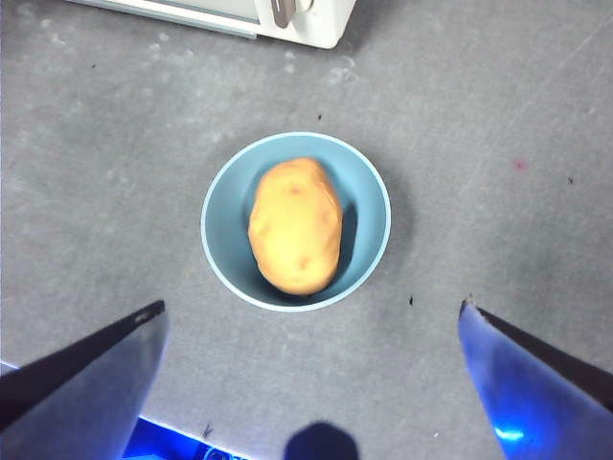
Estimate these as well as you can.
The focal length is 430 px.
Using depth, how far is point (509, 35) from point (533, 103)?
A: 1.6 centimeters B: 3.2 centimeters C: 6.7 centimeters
C
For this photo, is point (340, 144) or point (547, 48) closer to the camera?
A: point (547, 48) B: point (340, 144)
B
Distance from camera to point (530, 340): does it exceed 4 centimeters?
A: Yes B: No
A
